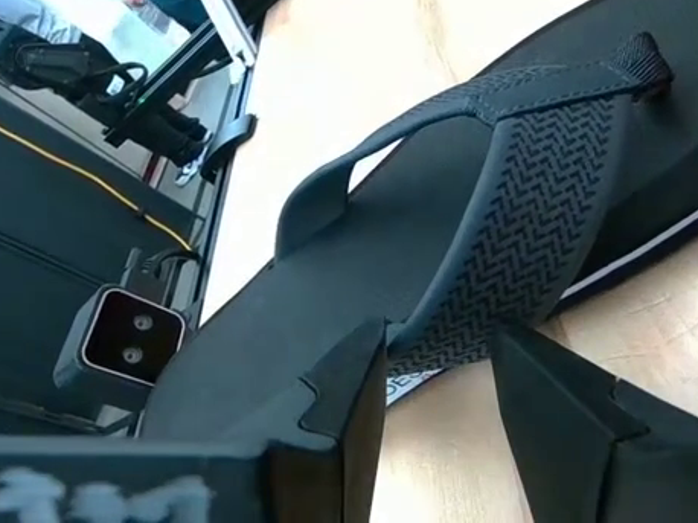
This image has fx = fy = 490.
how much to move the arm left or right and up or down so it lines up with the black slide at (573, 157)
Round it. Answer: right by 3 cm / up by 4 cm
Can you tell how far the black slide at (573, 157) is from the camera? Round it. Answer: 11 cm
